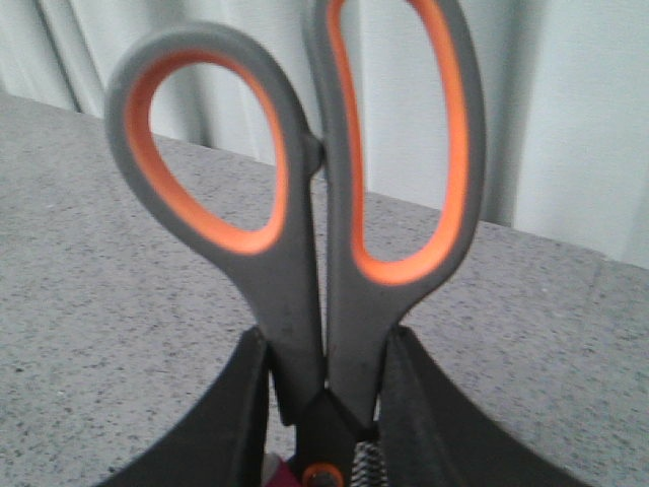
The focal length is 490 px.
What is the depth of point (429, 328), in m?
0.288
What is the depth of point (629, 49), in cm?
26.0
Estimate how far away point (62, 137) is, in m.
0.521
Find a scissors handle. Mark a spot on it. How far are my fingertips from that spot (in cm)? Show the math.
Where the fingertips would meet: pixel (331, 367), depth ≈ 11.7 cm
Scissors handle: pixel (269, 261), depth ≈ 10.3 cm
Forward = object depth - fingertip depth = 10.3 - 11.7 = -1.4 cm
Right of the fingertips ≈ -1.3 cm
Down from the fingertips ≈ -2.6 cm
Distance = sqrt(forward^2 + right^2 + down^2) = sqrt((-1.4)^2 + (-1.3)^2 + (-2.6)^2) = 3.2 cm
